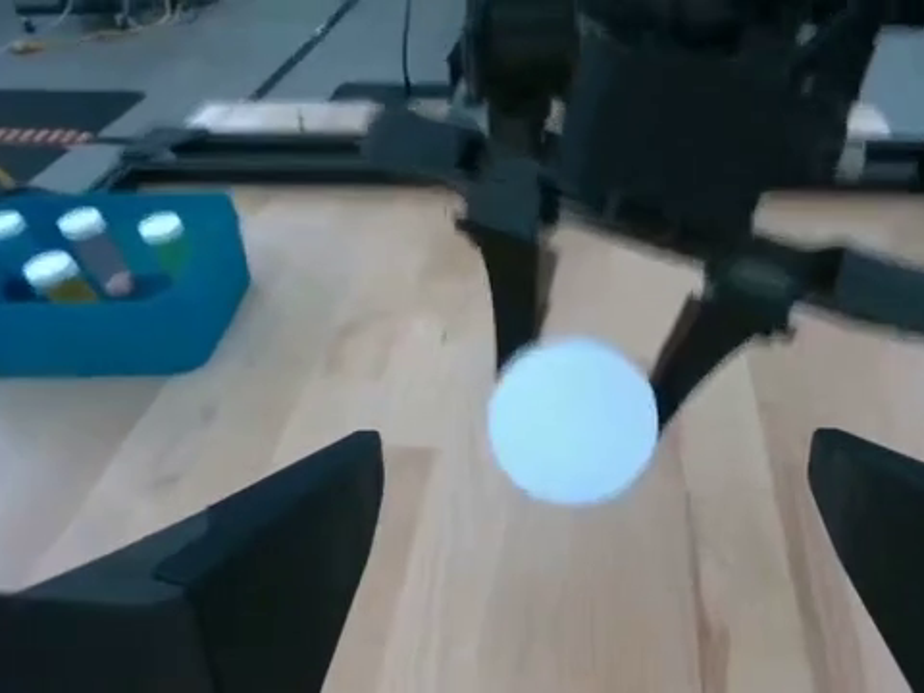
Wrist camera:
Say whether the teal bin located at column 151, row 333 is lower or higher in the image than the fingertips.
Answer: higher
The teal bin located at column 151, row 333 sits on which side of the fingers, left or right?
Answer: left
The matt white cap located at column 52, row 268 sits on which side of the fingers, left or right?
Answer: left
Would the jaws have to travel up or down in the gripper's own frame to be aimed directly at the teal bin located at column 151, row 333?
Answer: down
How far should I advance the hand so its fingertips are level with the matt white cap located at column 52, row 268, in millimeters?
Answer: 282 mm
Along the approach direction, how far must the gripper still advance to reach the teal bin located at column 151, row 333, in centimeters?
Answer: 25.9 cm
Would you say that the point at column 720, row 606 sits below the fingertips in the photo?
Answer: yes
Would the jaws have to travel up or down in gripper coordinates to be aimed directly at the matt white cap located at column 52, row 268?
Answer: down
